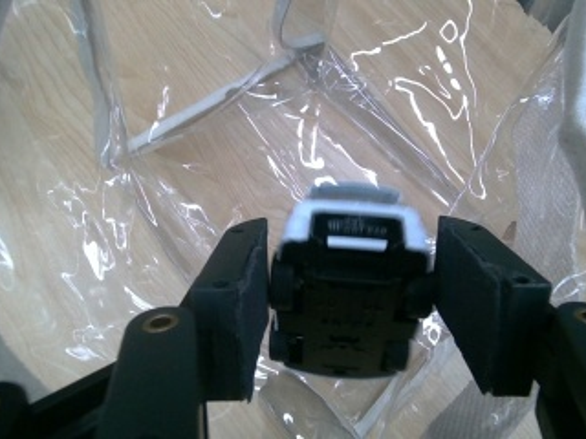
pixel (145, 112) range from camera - 30 centimetres
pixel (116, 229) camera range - 27 centimetres
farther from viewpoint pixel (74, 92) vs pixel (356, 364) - pixel (74, 92)
